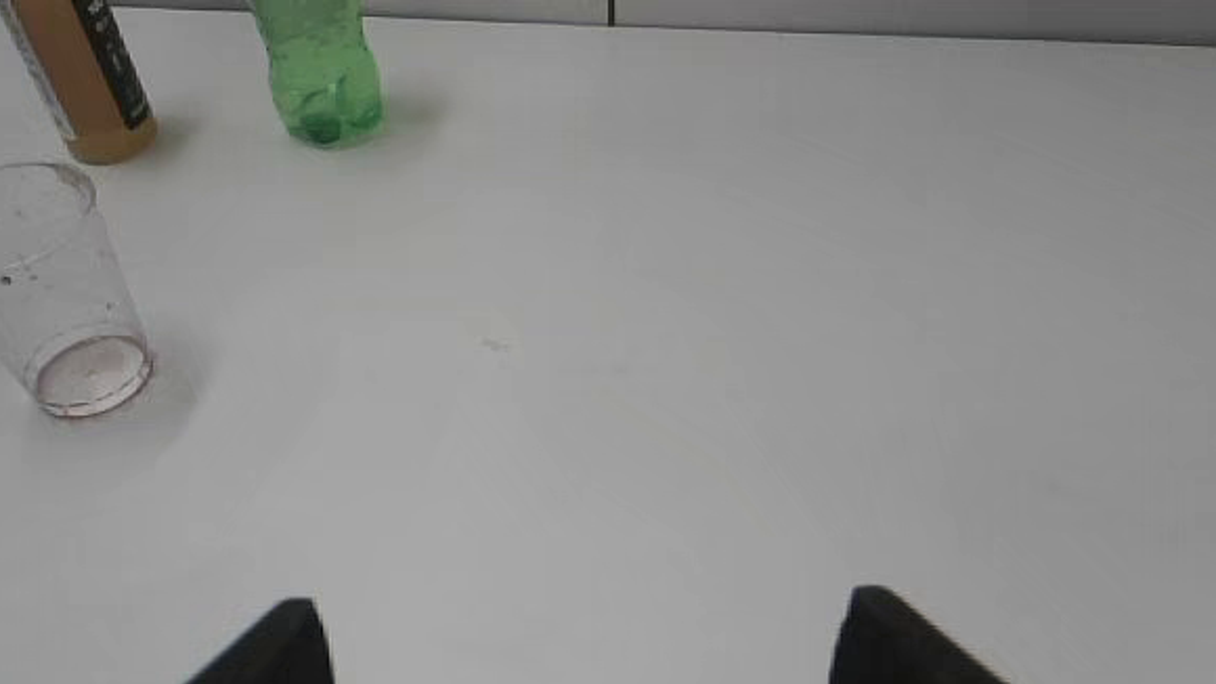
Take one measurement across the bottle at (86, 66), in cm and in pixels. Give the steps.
Physical size ≈ 4.8 cm
Endpoints: (41, 89), (124, 48)
Size in pixels = sqrt((124 - 41)^2 + (89 - 48)^2) = 93 px
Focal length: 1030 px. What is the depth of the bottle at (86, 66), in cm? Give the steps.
Depth = focal length * physical size / size in pixels = 1030 * 4.8 / 93 = 53.2 cm
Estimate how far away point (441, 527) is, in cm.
41.4
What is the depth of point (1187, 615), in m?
0.378
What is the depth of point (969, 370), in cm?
45.7
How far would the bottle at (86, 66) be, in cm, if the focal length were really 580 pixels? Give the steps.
Depth = focal length * physical size / size in pixels = 580 * 4.8 / 93 = 29.9 cm
